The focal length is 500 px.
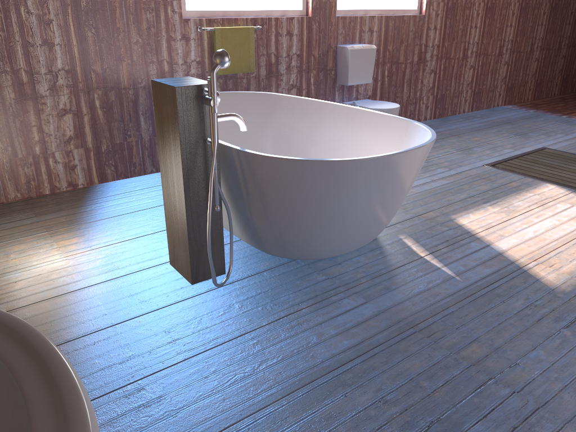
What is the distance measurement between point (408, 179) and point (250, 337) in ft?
3.62

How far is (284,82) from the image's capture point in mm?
4536

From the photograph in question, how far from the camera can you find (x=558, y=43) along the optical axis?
7119 millimetres

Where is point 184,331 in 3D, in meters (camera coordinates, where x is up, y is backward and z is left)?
(-0.49, -2.10, 0.44)

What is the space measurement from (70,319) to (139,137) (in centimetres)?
203

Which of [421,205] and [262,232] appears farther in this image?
[421,205]

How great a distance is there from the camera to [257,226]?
2548mm

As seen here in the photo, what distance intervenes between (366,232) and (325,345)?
0.76m

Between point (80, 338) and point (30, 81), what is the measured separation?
2.08m

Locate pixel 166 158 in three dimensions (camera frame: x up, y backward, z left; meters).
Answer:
(0.27, -2.33, 0.57)

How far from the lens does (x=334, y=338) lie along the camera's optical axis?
2.06m

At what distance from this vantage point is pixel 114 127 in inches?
148

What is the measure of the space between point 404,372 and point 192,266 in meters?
1.11

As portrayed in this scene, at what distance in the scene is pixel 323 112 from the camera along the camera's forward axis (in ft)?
11.3

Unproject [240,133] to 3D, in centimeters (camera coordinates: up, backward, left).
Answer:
(63, -381, 36)

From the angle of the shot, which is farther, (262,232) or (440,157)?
(440,157)

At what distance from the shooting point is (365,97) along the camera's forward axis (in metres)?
5.20

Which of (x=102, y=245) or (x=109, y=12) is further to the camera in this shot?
(x=109, y=12)

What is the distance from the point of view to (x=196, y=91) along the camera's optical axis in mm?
2137

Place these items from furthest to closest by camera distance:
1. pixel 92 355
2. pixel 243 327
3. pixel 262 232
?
pixel 262 232
pixel 243 327
pixel 92 355

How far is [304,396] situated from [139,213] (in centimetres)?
195

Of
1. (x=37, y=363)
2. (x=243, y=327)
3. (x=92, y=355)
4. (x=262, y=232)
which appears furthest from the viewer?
(x=262, y=232)

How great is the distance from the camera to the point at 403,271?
2577 mm
